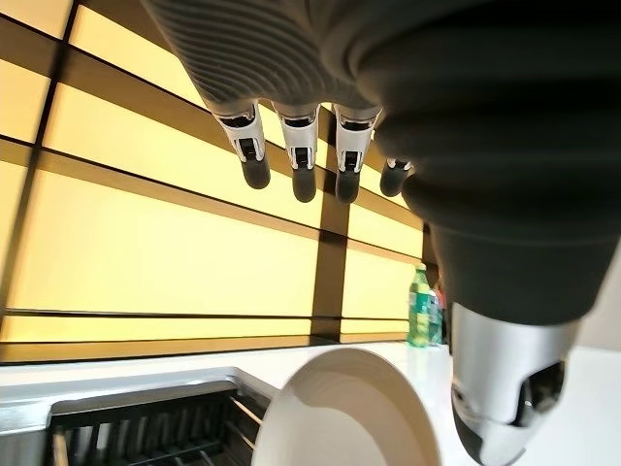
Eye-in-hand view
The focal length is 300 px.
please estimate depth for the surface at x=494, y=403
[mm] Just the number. 87
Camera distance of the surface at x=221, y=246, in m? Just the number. 0.659
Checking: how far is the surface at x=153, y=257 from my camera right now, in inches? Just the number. 22.4
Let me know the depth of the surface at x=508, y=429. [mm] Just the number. 90
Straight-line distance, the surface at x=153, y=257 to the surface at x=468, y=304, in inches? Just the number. 23.7
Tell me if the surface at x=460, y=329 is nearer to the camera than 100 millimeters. Yes.
